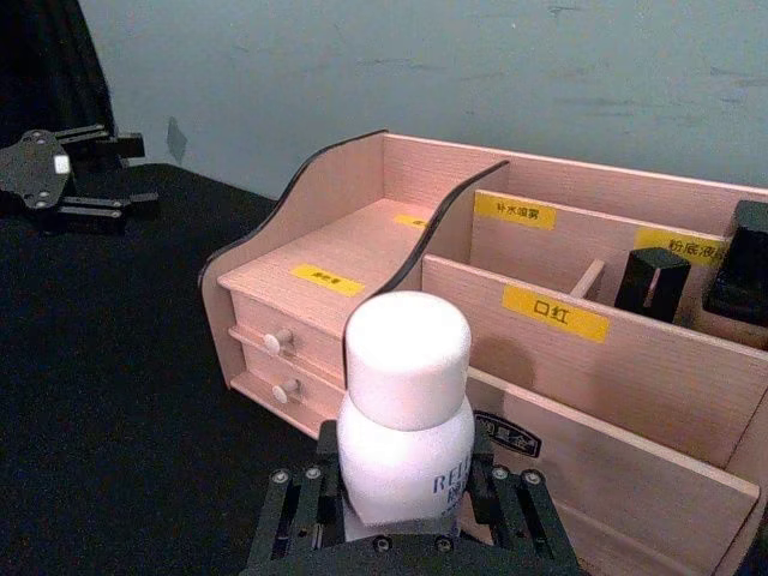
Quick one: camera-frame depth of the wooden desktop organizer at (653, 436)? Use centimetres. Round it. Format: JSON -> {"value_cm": 22}
